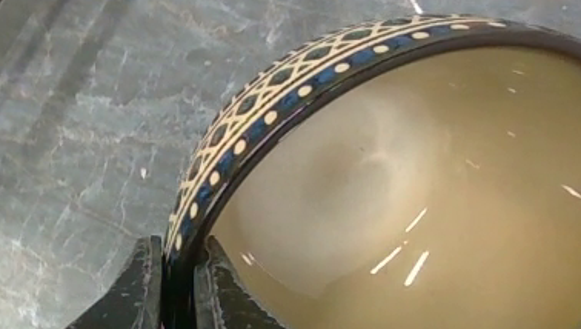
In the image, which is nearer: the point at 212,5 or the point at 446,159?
the point at 446,159

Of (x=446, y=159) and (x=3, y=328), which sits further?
(x=3, y=328)

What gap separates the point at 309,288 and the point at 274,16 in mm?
249

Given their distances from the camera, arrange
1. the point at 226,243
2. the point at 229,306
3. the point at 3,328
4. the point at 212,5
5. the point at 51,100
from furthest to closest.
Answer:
the point at 212,5, the point at 51,100, the point at 3,328, the point at 226,243, the point at 229,306

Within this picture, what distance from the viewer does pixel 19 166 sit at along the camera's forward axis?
0.347 m

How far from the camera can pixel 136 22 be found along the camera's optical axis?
38.3 cm

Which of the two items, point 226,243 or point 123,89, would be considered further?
point 123,89

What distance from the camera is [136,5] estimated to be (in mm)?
386

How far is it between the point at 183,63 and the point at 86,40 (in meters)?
0.059

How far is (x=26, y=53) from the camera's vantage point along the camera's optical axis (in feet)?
1.208

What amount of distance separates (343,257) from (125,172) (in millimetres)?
203

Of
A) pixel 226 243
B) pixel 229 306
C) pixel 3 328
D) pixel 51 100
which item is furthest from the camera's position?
pixel 51 100

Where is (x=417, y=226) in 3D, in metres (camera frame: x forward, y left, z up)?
(0.182, -0.032, -0.016)

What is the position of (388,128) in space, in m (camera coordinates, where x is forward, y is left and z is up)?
(0.172, -0.024, 0.009)

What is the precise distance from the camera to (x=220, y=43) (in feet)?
1.265

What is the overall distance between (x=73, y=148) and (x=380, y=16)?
19.5cm

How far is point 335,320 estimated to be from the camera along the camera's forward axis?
17.8 centimetres

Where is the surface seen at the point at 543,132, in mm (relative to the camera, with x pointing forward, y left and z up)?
(163, -57, 7)

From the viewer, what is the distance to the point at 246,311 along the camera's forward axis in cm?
9.8

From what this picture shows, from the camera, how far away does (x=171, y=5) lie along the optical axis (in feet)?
1.277

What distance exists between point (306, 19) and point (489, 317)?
25.4 centimetres

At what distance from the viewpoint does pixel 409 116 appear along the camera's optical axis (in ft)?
0.559

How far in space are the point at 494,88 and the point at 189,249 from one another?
0.082 meters
